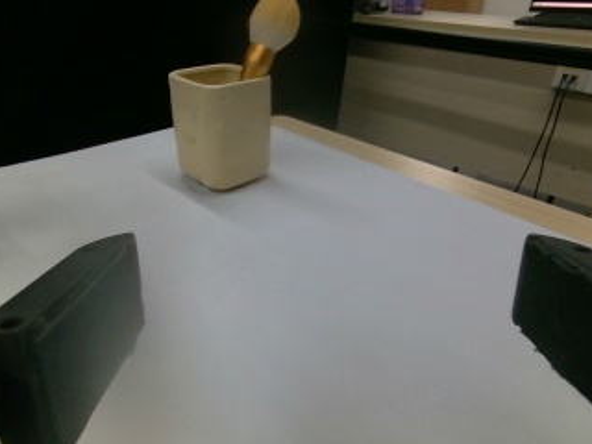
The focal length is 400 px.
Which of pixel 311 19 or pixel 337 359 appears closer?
pixel 337 359

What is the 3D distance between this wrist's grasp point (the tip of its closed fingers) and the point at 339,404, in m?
0.134

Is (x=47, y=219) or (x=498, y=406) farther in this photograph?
(x=47, y=219)

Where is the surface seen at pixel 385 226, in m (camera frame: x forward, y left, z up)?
(0.365, -0.081, -0.004)

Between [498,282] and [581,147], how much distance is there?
4.114 ft

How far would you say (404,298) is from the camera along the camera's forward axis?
28.3 cm

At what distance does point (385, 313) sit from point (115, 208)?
0.871ft

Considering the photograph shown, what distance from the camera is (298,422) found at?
0.661 feet

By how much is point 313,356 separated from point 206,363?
0.062m

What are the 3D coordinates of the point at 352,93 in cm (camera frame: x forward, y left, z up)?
(172.6, -24.1, 55.2)

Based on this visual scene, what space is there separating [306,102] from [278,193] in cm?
97.3

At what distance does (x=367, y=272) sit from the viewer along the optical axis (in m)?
0.306

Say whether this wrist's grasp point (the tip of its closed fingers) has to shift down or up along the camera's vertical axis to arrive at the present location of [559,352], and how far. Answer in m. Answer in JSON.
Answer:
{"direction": "down", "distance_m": 0.021}

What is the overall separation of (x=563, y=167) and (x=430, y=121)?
0.480 meters

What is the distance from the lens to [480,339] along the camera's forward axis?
252 mm

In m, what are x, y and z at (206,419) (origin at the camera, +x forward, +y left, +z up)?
(0.201, 0.045, -0.099)

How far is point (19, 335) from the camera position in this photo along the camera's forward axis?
5.5 centimetres

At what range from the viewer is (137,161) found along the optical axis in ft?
1.548

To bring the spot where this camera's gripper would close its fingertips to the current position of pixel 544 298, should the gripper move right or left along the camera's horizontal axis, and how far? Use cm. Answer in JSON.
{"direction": "right", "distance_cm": 4.6}

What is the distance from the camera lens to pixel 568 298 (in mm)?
80

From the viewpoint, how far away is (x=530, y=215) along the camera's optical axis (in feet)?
1.407

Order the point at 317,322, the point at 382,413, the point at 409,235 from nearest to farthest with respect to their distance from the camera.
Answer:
the point at 382,413, the point at 317,322, the point at 409,235

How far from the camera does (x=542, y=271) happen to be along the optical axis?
87mm

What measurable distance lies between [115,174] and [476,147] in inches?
54.05

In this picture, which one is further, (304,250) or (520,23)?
(520,23)

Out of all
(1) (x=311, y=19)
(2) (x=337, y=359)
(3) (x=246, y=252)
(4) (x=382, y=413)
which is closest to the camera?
(4) (x=382, y=413)

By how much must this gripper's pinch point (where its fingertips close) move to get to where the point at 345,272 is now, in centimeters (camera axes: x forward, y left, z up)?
(19.3, -2.9, -3.2)
